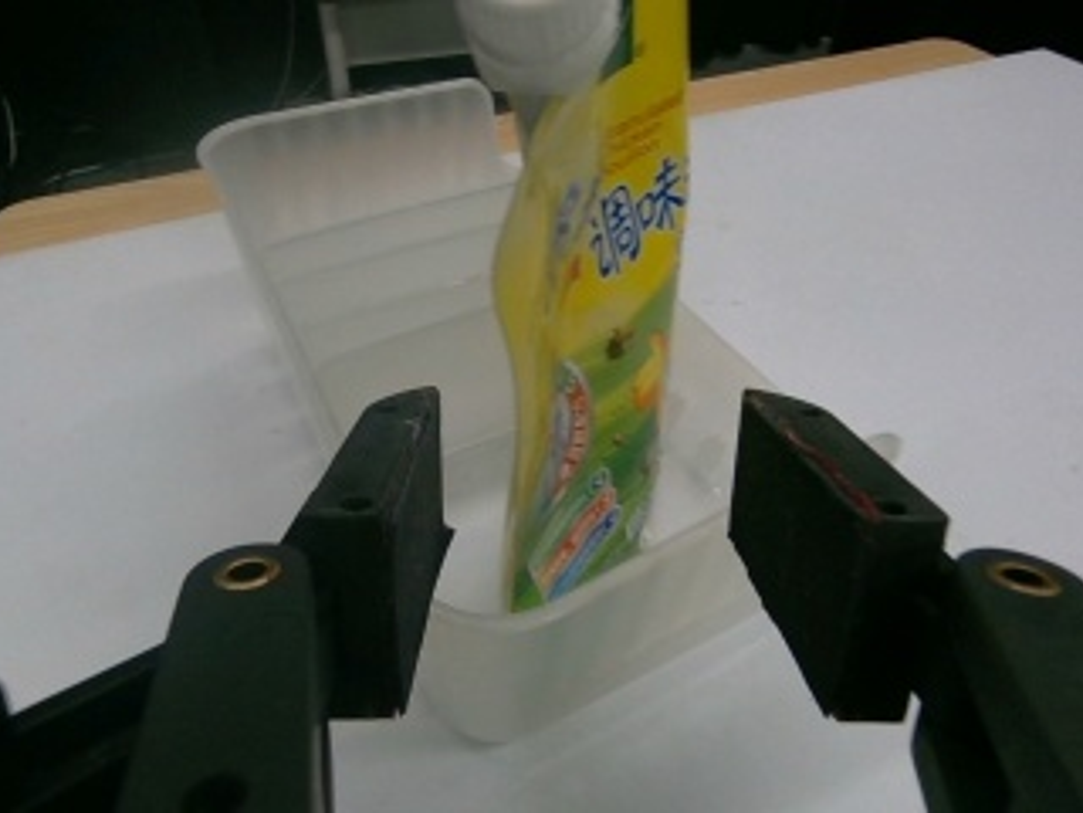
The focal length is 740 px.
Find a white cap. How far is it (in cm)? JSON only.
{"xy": [543, 42], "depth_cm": 9.4}
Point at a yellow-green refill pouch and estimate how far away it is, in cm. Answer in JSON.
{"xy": [583, 59], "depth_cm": 9.8}
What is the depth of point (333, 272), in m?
0.335
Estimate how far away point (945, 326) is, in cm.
35.2
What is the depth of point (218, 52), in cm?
158.5
